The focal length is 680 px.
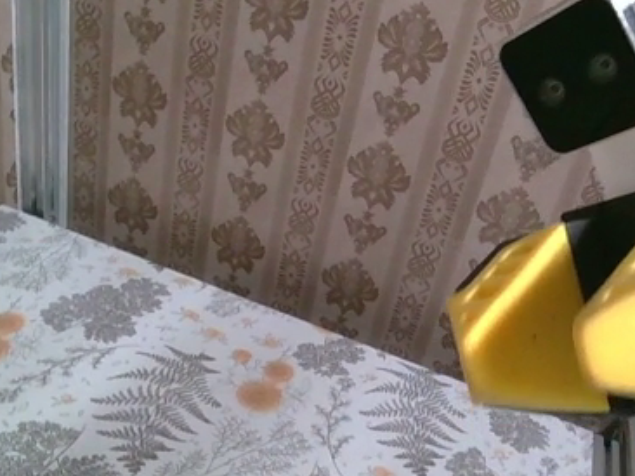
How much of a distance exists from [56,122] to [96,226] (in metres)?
0.134

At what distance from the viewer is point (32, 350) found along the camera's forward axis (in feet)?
1.984

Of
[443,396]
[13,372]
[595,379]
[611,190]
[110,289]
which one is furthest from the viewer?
[110,289]

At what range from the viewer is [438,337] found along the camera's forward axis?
0.743 meters

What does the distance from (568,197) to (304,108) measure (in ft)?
0.910

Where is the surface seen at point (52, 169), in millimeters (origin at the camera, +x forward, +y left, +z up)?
(841, 315, 81)

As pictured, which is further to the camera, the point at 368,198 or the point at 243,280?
the point at 243,280

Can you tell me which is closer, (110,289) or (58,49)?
(110,289)

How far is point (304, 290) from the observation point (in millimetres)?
787

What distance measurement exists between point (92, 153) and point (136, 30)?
16.4 centimetres

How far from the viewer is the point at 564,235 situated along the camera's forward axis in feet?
0.639

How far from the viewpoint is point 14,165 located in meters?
0.826

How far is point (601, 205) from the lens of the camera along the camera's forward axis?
0.686 feet

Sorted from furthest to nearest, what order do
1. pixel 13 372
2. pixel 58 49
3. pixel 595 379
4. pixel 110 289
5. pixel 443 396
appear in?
pixel 58 49
pixel 110 289
pixel 443 396
pixel 13 372
pixel 595 379

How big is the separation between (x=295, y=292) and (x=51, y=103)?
35.2 centimetres

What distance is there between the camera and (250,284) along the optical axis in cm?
81.4

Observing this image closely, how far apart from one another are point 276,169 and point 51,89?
0.277 meters

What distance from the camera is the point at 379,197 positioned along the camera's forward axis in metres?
0.708

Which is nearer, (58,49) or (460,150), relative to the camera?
(460,150)

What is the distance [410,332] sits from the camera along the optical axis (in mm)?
753

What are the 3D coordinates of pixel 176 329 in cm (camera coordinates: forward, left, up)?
(66.8, 13.7, -9.0)

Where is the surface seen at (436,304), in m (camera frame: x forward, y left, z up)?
(0.729, -0.130, -0.073)

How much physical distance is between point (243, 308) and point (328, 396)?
0.498 ft
